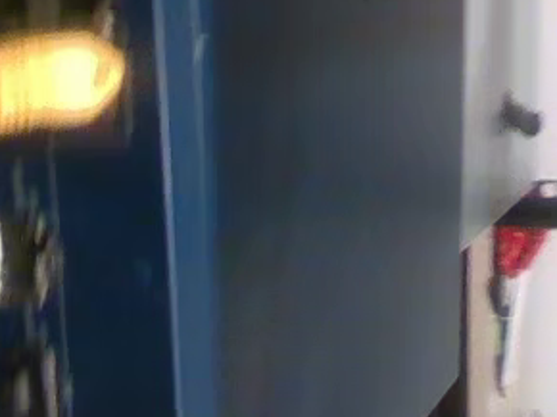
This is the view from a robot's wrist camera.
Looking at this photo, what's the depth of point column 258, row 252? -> Around 226 mm
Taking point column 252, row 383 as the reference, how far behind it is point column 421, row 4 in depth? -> Around 95 mm
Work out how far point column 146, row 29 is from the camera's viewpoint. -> Around 189 mm
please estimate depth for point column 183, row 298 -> Around 198 mm
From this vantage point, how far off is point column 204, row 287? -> Around 205 mm
